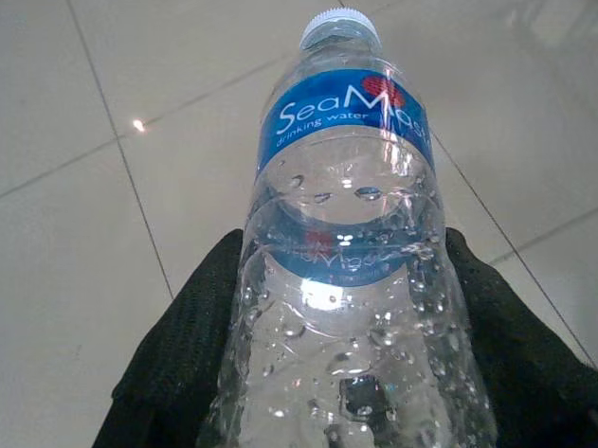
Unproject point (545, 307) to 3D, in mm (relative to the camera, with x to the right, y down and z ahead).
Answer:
(407, 138, 626)

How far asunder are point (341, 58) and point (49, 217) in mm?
891

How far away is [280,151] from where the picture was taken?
97 mm

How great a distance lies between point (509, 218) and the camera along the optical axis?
67.9 cm

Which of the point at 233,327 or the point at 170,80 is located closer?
the point at 233,327

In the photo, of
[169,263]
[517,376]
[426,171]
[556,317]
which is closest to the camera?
[517,376]

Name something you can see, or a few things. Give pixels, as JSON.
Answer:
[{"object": "clear water bottle", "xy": [347, 280]}]

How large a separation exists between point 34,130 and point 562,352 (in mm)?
1086

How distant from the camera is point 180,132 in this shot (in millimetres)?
833

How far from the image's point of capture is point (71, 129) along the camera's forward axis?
0.877 meters

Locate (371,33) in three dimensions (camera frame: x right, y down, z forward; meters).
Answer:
(0.026, -0.067, 0.135)

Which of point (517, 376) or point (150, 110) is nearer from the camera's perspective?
point (517, 376)

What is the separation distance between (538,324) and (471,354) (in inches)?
0.48

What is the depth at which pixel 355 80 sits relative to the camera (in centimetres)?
10.0

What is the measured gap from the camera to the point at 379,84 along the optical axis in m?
0.100

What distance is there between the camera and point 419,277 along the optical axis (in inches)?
2.95

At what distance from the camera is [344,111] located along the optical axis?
0.307ft

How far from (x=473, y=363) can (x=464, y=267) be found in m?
0.021
